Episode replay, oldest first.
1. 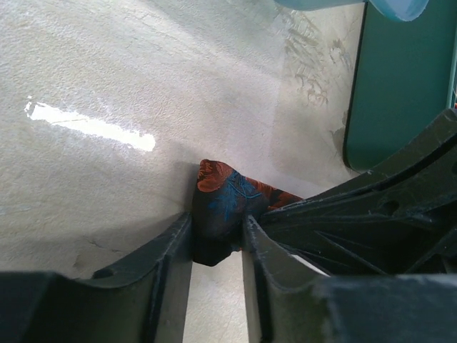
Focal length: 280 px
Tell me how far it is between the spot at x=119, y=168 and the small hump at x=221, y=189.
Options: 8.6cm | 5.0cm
5.0cm
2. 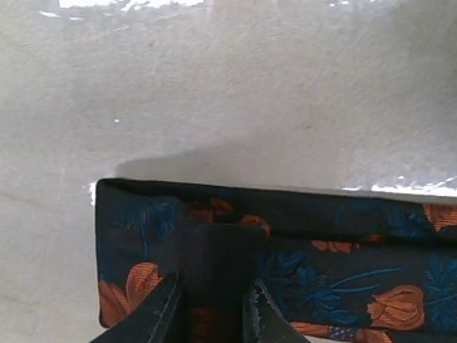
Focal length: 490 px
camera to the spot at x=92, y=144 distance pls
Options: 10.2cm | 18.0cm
18.0cm
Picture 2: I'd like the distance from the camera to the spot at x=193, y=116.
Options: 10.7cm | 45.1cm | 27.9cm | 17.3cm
17.3cm
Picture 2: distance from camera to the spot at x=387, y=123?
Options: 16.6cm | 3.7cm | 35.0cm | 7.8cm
16.6cm
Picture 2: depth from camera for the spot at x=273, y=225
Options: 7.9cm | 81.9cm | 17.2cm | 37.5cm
17.2cm
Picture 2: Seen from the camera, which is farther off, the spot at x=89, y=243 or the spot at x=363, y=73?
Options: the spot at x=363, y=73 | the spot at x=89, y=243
the spot at x=89, y=243
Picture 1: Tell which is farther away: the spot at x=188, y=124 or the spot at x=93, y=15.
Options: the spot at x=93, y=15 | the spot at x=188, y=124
the spot at x=188, y=124
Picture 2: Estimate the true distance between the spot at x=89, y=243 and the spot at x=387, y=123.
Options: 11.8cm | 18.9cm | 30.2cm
11.8cm
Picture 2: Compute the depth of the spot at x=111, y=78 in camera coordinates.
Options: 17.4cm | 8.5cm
17.4cm
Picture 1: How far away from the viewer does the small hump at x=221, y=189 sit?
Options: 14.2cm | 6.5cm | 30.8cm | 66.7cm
14.2cm
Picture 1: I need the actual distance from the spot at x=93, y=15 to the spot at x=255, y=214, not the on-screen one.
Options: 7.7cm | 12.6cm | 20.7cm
12.6cm
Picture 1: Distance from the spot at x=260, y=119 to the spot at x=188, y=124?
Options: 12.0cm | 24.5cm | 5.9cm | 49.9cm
5.9cm
